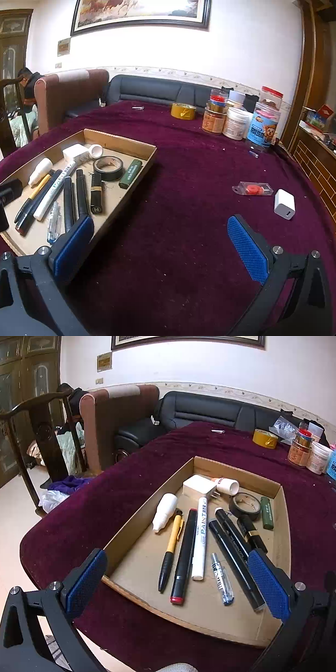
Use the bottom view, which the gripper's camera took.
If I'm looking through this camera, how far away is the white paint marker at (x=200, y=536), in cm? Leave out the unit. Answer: 21
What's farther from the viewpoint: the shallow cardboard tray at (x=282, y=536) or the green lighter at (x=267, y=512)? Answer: green lighter
